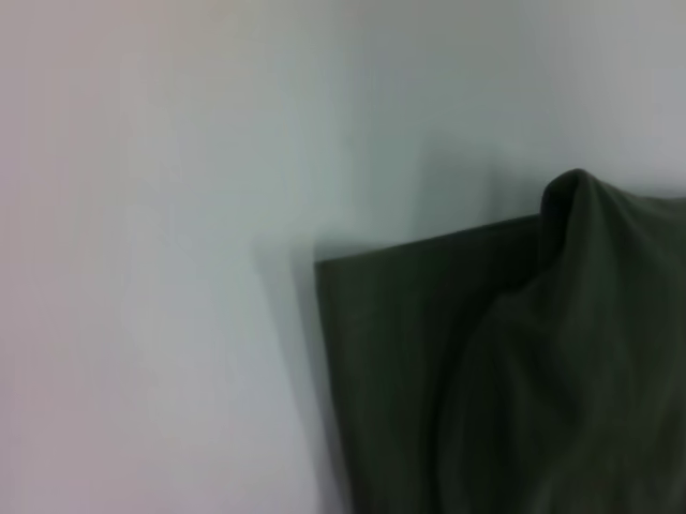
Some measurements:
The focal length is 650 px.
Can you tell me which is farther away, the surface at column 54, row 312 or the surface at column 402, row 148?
surface at column 402, row 148
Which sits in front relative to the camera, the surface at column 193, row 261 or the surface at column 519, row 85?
surface at column 193, row 261
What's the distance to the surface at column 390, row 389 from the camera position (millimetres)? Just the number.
202
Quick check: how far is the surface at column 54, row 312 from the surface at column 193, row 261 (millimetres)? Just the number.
38
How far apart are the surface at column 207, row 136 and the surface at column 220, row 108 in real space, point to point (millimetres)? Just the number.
10
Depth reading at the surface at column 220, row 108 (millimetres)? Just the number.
195
